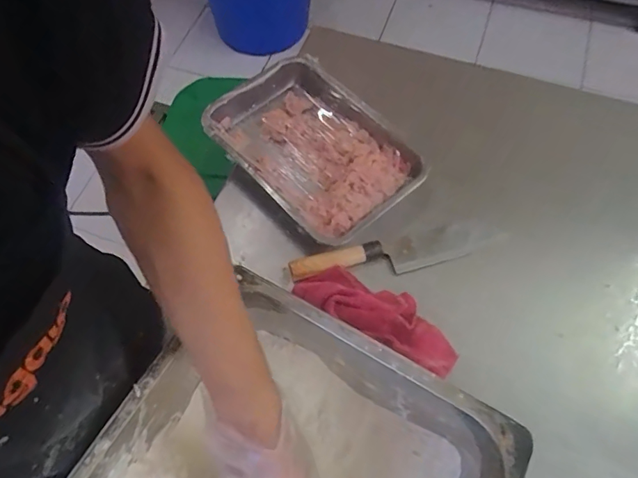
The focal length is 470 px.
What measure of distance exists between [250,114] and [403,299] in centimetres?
37.1

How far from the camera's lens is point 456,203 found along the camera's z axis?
34.91 inches

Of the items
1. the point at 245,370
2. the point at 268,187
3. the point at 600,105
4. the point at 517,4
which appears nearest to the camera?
the point at 245,370

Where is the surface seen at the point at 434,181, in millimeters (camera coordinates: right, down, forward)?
(211, -106, 887)

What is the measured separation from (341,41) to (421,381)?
64.4cm

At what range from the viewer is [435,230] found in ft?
2.283

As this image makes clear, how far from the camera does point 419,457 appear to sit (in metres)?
0.528

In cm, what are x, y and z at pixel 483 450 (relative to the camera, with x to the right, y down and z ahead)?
(15.0, 19.4, 44.5)

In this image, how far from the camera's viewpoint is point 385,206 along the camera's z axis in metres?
0.670

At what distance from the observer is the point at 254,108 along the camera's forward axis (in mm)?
736

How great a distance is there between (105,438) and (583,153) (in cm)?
83.8

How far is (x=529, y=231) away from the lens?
2.906 feet

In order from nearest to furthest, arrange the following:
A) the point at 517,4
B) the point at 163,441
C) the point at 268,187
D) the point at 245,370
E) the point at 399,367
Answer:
the point at 245,370 → the point at 399,367 → the point at 163,441 → the point at 268,187 → the point at 517,4

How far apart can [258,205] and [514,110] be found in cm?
45.5

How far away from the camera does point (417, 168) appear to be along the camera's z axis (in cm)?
69.3

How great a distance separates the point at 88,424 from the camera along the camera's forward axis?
1.409 feet

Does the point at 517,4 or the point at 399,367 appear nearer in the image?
the point at 399,367

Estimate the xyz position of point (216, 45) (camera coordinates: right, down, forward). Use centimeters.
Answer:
(-48.0, -90.8, 217.2)

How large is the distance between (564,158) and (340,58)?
0.427m

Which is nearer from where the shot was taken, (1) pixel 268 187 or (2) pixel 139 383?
(2) pixel 139 383

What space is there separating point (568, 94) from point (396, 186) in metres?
0.365

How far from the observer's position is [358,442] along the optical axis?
54.5 cm

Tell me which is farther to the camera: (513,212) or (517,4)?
(517,4)
